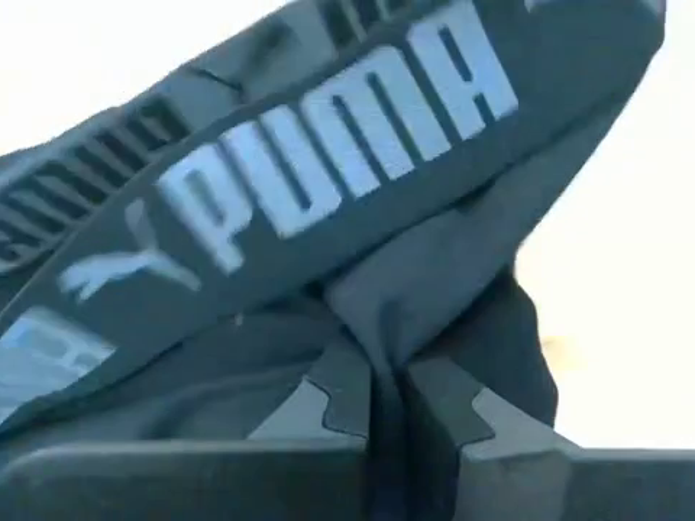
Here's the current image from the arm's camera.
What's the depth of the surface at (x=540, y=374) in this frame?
11.0 cm
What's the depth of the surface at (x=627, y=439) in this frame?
13.0 cm
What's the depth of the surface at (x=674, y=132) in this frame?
13.0 cm
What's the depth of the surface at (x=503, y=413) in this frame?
6.6 cm
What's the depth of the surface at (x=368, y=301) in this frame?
10.0 cm
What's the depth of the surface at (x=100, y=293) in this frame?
10.7 cm
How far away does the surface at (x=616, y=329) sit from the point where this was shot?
13.0 cm
